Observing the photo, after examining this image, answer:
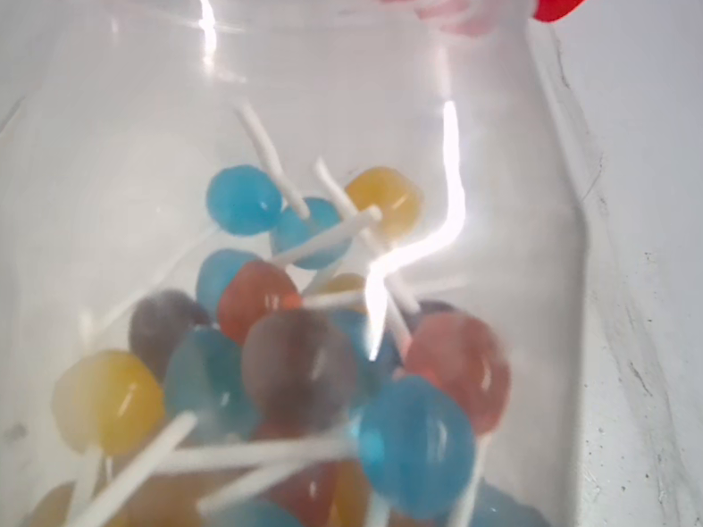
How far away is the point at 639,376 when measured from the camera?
1.302ft

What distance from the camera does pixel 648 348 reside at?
0.406m

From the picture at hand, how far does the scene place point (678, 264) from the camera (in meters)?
0.440

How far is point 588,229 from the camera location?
431 mm

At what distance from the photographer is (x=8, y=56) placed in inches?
14.20

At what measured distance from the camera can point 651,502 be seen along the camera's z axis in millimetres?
368

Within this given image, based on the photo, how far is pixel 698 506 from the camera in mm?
374
